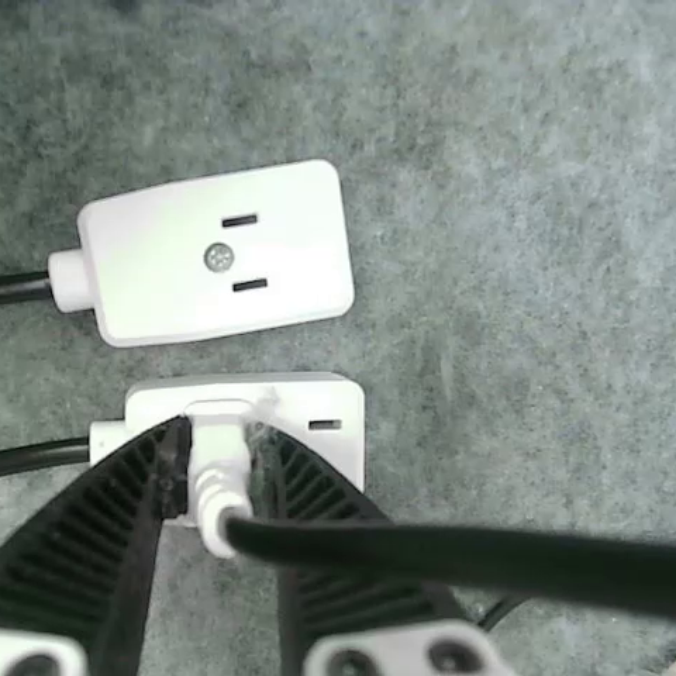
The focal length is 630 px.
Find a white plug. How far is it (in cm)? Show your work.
Location: (210, 257)
Endpoints: (50, 283), (345, 235)
Apparent size = sqrt((345 - 50)**2 + (283 - 235)**2) = 299 px
True size ~ 6.4 cm
Depth = focal length * true size / apparent size = 630 * 6.4 / 299 = 13.5 cm
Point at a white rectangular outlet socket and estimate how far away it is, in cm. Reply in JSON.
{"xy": [314, 407], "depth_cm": 13.6}
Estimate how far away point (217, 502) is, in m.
0.108
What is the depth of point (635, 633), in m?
0.185
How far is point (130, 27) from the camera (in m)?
0.141
